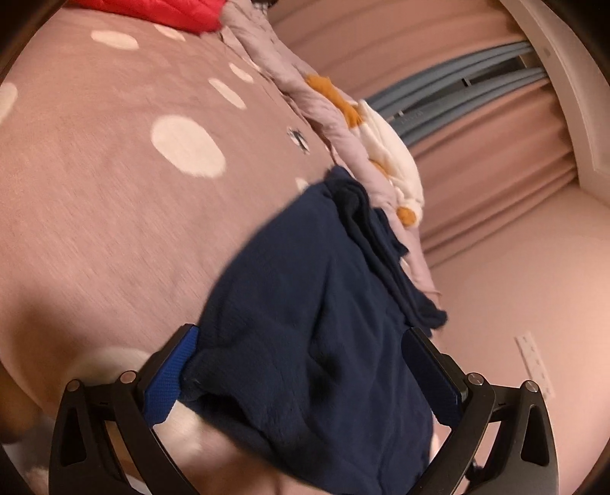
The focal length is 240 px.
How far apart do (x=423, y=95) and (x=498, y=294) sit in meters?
1.236

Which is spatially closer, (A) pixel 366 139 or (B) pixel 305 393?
(B) pixel 305 393

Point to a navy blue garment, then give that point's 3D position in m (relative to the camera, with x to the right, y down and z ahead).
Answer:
(313, 323), at (0.006, 0.042, 0.155)

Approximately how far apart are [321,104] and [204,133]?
1.630 feet

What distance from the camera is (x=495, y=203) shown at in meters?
1.195

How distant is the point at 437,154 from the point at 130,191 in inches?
59.43

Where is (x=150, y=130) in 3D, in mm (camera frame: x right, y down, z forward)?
(-100, -86, 112)

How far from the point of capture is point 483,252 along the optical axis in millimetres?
1300

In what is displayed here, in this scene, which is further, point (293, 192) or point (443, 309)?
point (443, 309)

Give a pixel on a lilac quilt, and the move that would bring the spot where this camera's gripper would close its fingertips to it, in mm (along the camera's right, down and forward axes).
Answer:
[335,125], offset (82, -388, 405)

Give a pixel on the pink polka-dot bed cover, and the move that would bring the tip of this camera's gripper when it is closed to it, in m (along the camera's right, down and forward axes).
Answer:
[114,198], offset (-0.089, -0.065, -0.049)

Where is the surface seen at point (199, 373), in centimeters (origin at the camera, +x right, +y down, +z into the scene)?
(-4.3, 4.6, 8.2)

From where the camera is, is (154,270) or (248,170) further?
(248,170)

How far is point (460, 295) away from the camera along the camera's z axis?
1.224 meters

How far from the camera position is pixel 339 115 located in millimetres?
591

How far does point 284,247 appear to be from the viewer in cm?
17.3

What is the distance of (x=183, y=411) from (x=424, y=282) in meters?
0.801

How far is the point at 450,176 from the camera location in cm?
119.7

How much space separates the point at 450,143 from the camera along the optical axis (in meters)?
1.084

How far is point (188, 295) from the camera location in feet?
0.333
